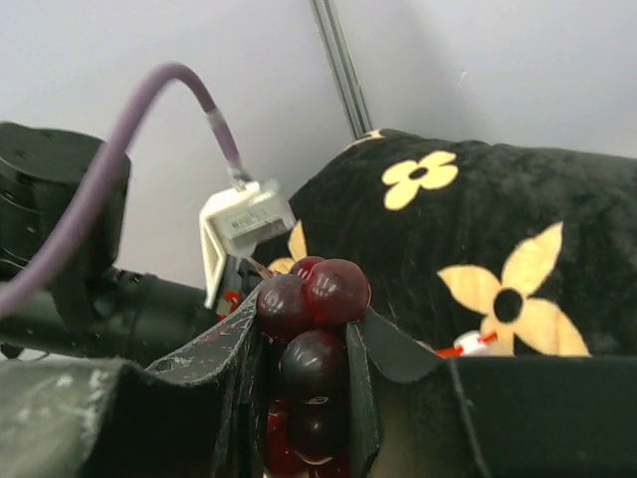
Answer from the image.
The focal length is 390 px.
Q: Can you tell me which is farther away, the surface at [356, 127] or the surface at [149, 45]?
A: The surface at [356, 127]
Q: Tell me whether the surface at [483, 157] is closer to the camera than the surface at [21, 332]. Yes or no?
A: No
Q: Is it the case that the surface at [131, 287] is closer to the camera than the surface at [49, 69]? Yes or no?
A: Yes
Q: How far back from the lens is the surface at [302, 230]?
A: 0.619 m
